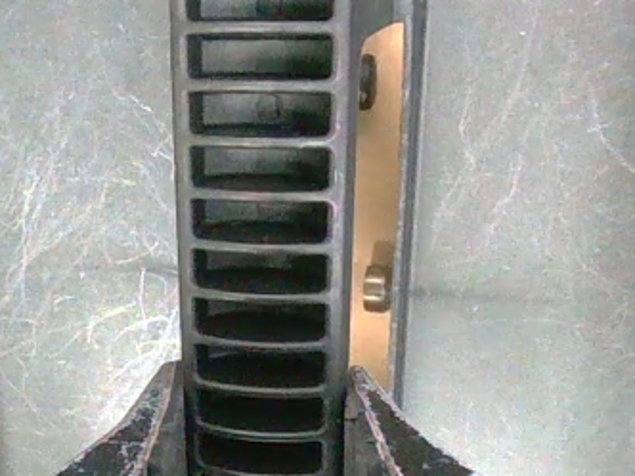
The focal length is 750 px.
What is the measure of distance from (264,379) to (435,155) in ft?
0.304

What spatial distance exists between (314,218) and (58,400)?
0.115 metres

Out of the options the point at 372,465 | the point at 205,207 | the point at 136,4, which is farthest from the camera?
the point at 136,4

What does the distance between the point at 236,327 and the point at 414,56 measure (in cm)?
8.1

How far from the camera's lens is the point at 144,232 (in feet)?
0.623

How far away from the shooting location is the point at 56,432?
0.202 m

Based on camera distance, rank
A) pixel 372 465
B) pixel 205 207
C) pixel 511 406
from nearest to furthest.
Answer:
pixel 372 465
pixel 205 207
pixel 511 406

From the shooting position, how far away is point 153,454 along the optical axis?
0.317 feet

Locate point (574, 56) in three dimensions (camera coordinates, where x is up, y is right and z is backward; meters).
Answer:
(0.043, 0.061, -0.185)

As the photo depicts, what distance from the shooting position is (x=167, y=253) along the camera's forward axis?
191 mm

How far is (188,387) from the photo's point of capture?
125 mm

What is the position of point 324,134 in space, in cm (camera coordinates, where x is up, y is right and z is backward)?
(1.5, 0.1, -11.1)

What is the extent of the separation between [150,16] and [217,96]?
7.8 cm

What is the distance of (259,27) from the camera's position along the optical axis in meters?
0.108

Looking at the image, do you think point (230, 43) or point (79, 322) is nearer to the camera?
point (230, 43)

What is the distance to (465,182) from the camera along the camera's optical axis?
0.635 feet

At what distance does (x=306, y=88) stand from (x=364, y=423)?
49mm

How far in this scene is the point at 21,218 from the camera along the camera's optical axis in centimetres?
18.5

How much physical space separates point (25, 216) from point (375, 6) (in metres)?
0.106

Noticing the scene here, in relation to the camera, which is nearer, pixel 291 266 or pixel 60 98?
pixel 291 266

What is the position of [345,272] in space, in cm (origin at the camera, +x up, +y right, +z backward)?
(-0.5, 0.4, -11.6)

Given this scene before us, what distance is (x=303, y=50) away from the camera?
0.367ft
